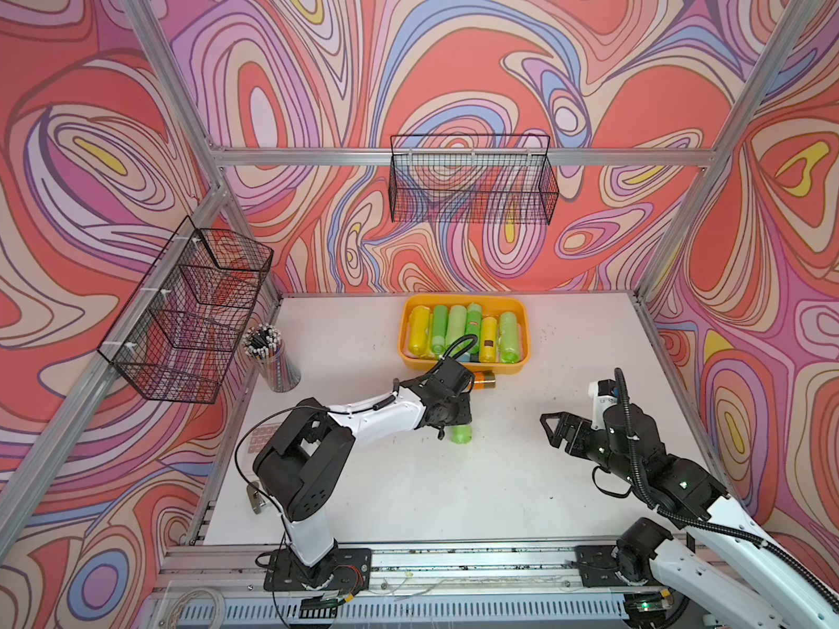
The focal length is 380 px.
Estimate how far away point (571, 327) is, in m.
1.145
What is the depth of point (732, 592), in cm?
55.0
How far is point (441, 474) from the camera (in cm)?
87.0
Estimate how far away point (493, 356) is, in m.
0.982
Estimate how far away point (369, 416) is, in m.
0.541
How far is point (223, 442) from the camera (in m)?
0.965
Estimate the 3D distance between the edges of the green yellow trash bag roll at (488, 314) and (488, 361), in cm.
14.5
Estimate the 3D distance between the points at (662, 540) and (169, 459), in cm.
93.8
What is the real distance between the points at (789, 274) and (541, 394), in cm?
55.5
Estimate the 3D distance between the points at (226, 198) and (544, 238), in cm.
84.8
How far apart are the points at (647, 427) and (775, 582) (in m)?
0.208
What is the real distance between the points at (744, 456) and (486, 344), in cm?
63.0
